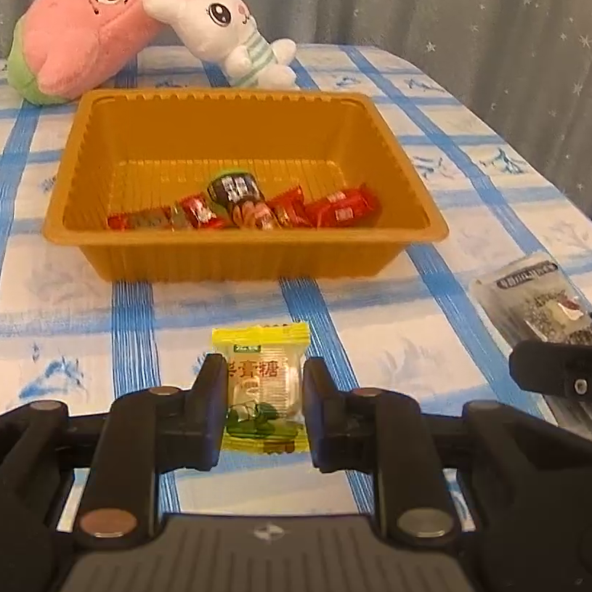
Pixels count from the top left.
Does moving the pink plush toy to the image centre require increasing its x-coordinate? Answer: Yes.
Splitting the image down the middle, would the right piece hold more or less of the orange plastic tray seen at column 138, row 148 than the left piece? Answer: Less.
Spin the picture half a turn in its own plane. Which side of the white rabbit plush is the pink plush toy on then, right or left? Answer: Right.
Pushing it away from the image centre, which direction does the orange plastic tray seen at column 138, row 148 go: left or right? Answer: Left.
